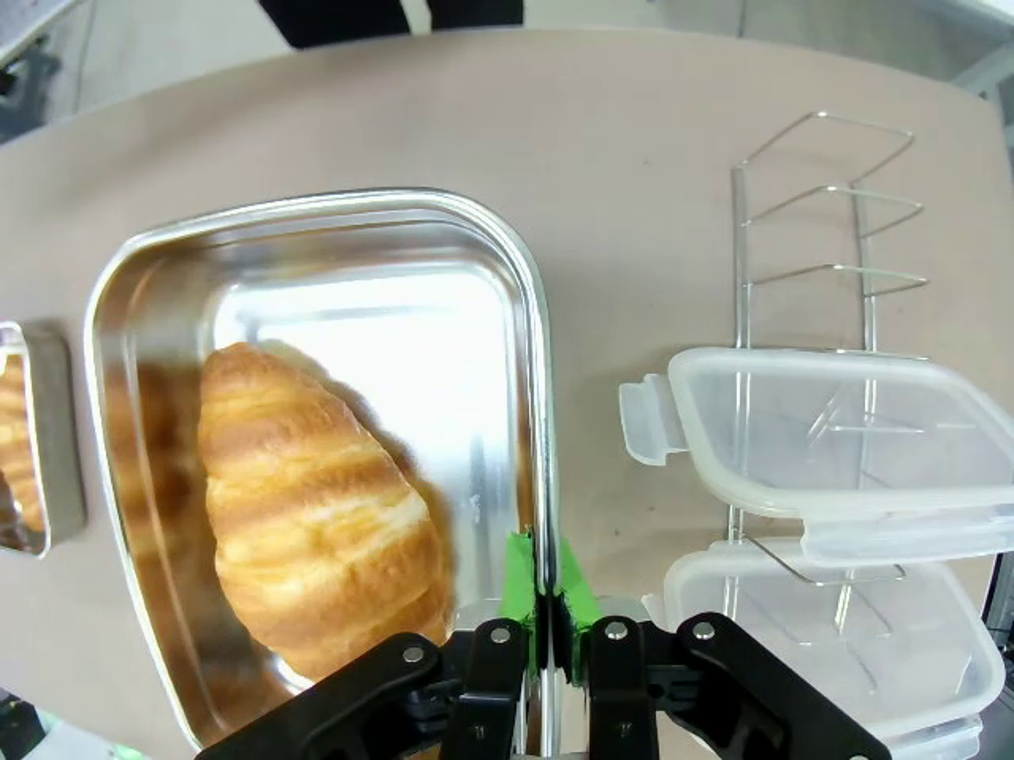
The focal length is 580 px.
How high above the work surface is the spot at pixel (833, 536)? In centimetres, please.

around 16.4 cm

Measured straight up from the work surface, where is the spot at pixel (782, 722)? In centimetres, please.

around 25.6 cm

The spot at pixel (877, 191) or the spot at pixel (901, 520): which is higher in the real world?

the spot at pixel (901, 520)

